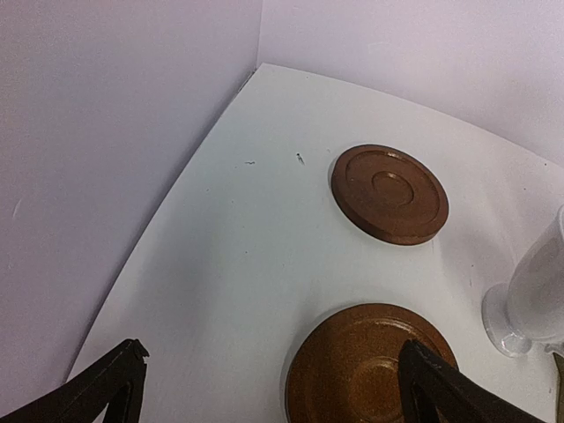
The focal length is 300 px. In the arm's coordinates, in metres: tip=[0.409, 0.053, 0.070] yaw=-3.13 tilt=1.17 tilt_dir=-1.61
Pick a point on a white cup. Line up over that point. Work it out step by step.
White cup: at (522, 310)
Spot straight below the gripper: (257, 386)
Offset right in the image ≈ 0.166 m
Offset up in the image ≈ 0.021 m
Image right, in the arm's axes = (cos(yaw), sin(yaw)) = (cos(-3.13), sin(-3.13)) = (-1.000, -0.012)
Image up, in the arm's axes = (-sin(yaw), cos(yaw)) = (0.012, -1.000)
Move = offset right · image right + offset up · image up = 0.166 · (-1.000, -0.012) + 0.021 · (0.012, -1.000) = (-0.166, -0.023) m
Goal = tip + move = (0.409, 0.053) + (-0.166, -0.023) = (0.243, 0.030) m
Length of the move = √((-0.166)² + (-0.023)²) = 0.168 m
Lined up before the move (within 0.02 m)? 0.168 ≥ 0.02, so no
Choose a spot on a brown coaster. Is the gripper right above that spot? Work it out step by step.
Brown coaster: at (390, 196)
Spot straight below the gripper: (257, 386)
Offset right in the image ≈ 0.107 m
Offset up in the image ≈ 0.145 m
Image right, in the arm's axes = (cos(yaw), sin(yaw)) = (cos(-3.13), sin(-3.13)) = (-1.000, -0.012)
Image up, in the arm's axes = (-sin(yaw), cos(yaw)) = (0.012, -1.000)
Move = offset right · image right + offset up · image up = 0.107 · (-1.000, -0.012) + 0.145 · (0.012, -1.000) = (-0.105, -0.146) m
Goal = tip + move = (0.409, 0.053) + (-0.105, -0.146) = (0.304, -0.093) m
Length of the move = √((-0.105)² + (-0.146)²) = 0.180 m
Lined up (within 0.02 m)? 0.180 ≥ 0.02, so no
